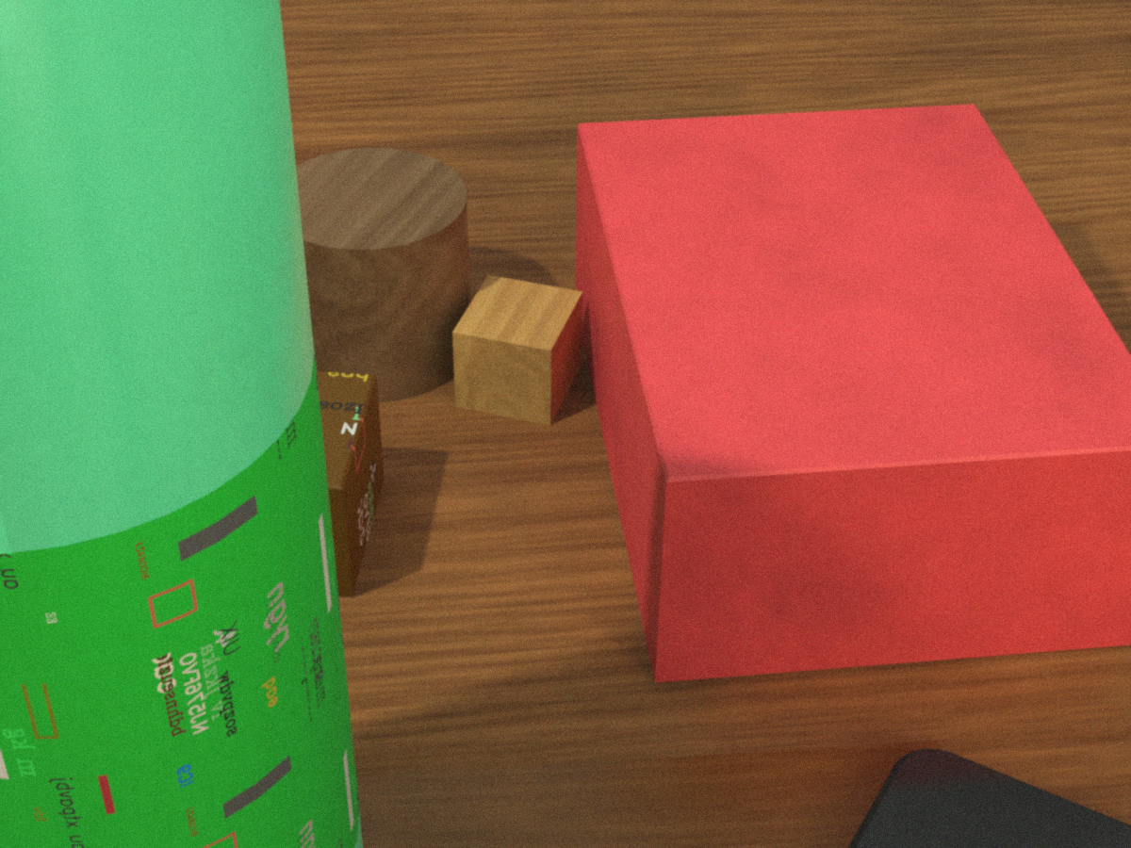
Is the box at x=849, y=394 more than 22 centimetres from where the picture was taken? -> Yep.
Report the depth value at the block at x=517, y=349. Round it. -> 52 centimetres.
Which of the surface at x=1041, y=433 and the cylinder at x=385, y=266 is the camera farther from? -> The cylinder at x=385, y=266.
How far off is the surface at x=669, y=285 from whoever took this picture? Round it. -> 47 centimetres.
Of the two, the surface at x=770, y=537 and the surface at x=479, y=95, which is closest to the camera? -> The surface at x=770, y=537.
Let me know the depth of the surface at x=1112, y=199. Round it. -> 64 centimetres.
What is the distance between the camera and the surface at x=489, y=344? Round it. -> 52 centimetres.
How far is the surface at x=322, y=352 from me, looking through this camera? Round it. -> 53 centimetres.
